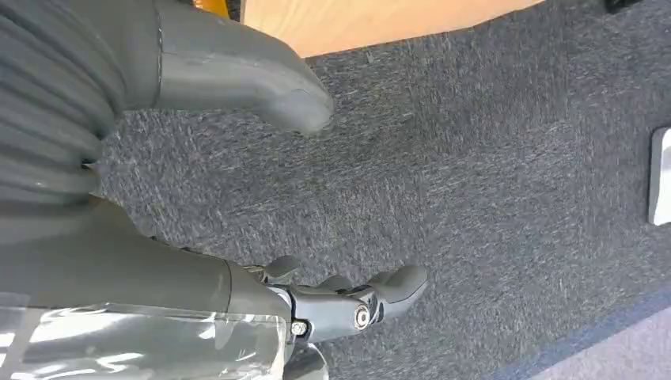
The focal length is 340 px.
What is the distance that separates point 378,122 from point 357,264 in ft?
1.252

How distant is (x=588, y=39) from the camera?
1.011 meters

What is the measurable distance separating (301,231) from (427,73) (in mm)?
518

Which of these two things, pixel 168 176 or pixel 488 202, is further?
pixel 488 202

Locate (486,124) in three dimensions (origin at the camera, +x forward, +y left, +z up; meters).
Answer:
(0.961, -0.424, 0.191)

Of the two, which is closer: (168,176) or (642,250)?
(168,176)

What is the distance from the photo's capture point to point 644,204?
1231 millimetres

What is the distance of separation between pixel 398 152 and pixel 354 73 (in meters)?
0.230

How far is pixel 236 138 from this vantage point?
77.5 cm

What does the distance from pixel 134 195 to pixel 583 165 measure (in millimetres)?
1300

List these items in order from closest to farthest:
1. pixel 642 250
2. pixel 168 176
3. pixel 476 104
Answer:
pixel 168 176, pixel 476 104, pixel 642 250

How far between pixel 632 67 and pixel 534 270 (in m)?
0.720

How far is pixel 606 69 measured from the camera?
1055 mm

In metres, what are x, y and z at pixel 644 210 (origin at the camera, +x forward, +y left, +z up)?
(1.237, -1.127, -0.068)

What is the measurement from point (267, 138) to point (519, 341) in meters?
1.091

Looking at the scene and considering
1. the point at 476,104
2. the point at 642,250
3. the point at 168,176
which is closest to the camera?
the point at 168,176

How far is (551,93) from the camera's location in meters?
1.009

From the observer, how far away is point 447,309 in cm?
105.4

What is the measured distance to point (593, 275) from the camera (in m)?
1.227

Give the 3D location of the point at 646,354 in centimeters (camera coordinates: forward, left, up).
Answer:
(141.5, -129.2, -67.4)

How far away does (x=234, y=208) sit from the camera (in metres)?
0.805

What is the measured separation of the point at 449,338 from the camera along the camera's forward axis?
1078 millimetres

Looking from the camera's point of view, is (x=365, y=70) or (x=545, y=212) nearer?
(x=365, y=70)
